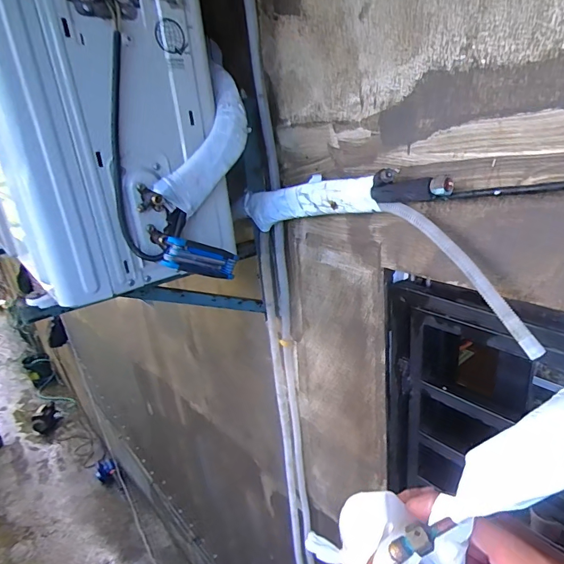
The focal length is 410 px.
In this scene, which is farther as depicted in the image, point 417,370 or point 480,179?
point 417,370

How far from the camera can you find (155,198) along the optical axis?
1.912 ft

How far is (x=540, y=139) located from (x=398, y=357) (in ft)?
1.312

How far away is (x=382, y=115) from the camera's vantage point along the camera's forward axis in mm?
590

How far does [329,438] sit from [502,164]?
0.710 meters

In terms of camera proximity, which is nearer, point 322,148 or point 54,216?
point 54,216

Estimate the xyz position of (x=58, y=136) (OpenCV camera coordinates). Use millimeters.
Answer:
(-280, -183, 540)

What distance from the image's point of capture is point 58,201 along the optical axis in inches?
21.87

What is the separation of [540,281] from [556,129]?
17.1 centimetres

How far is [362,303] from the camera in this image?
742 millimetres

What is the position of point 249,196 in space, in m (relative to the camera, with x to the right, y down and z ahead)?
(-0.063, -0.166, 0.816)

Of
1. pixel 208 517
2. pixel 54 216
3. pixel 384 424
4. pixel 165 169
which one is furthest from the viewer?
pixel 208 517

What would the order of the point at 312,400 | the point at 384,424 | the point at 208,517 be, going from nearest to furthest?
the point at 384,424 < the point at 312,400 < the point at 208,517

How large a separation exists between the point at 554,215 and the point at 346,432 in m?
0.628

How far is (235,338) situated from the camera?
49.26 inches

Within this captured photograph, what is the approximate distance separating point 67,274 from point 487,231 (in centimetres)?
56.4

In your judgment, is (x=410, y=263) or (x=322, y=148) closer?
(x=410, y=263)

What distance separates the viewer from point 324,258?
2.550 feet

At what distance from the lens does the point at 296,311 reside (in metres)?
0.907

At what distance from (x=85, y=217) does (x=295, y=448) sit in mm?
756

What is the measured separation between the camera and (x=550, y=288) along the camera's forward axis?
475 millimetres

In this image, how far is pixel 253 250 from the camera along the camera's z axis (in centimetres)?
89.8

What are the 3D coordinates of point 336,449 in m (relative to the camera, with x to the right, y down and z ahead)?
(0.126, 0.389, 0.944)
